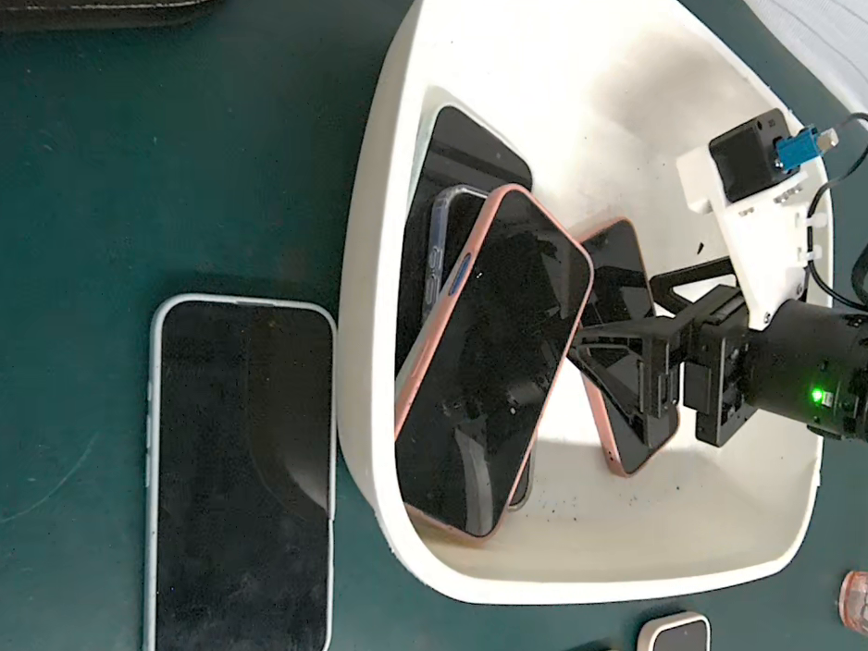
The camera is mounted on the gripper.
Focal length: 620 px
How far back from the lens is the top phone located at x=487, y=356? 28.3 cm
